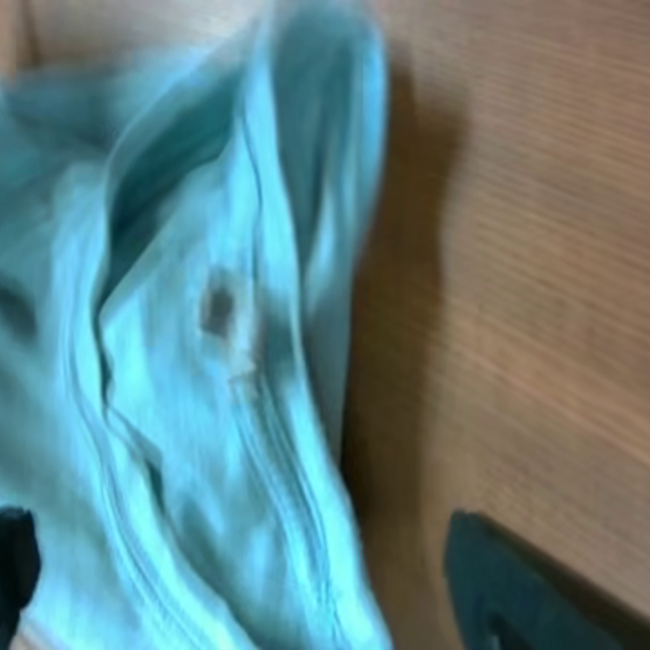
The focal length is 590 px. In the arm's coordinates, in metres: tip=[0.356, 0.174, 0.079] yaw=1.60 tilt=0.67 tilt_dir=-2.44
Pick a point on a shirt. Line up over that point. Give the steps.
Shirt: pixel (139, 362)
Spot straight below the gripper: (374, 462)
Offset right in the picture ≈ -0.062 m
Offset up in the picture ≈ 0.030 m
Picture right, in the arm's axes = (cos(yaw), sin(yaw)) = (cos(1.60), sin(1.60)) = (-0.029, 1.000)
Picture up, in the arm's axes = (-sin(yaw), cos(yaw)) = (-1.000, -0.029)
Move = offset right · picture right + offset up · picture up = -0.062 · (-0.029, 1.000) + 0.030 · (-1.000, -0.029) = (-0.028, -0.063) m
New position = tip + move = (0.356, 0.174) + (-0.028, -0.063) = (0.328, 0.111) m
Length of the move = √((-0.028)² + (-0.063)²) = 0.069 m
Lined up before the move (within 0.02 m)? 0.069 ≥ 0.02, so no
